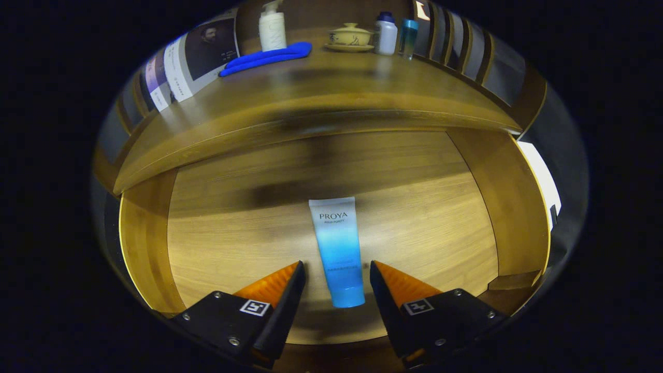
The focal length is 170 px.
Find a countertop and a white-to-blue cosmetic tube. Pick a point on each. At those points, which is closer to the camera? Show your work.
Countertop: pixel (332, 98), depth ≈ 9.6 cm
White-to-blue cosmetic tube: pixel (338, 248), depth ≈ 14.8 cm
Comparison: 9.6 < 14.8
Closer to the camera: countertop
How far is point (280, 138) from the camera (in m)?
0.09
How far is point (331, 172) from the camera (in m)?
0.20
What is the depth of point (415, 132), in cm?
24.3
